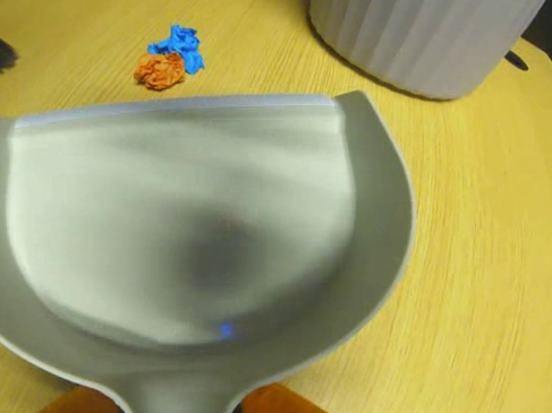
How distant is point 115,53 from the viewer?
0.257 meters

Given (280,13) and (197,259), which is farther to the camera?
(280,13)

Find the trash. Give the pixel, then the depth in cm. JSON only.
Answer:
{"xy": [168, 57], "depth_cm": 23.4}

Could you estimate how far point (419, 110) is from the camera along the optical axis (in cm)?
28.0

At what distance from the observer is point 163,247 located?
0.166m

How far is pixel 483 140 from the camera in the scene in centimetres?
28.1

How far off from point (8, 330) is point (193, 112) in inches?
5.67

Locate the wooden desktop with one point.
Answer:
[493,247]

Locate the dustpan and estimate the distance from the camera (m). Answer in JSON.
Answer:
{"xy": [180, 220], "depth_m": 0.172}

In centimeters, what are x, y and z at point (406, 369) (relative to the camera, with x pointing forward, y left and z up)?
(17.9, -8.0, -10.1)

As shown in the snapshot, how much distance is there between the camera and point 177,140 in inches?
7.02

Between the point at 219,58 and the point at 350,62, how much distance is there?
0.376 feet

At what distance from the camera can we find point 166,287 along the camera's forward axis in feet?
0.524

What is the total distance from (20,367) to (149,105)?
0.173 m

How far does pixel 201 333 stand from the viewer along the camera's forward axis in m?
0.153

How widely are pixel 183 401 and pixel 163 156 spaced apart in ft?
0.428

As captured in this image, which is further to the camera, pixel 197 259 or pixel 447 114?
pixel 447 114

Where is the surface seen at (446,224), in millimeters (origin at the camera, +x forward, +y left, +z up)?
(230, -118, -13)

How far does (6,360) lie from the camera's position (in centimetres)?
13.6

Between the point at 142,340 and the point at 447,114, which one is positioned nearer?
the point at 142,340
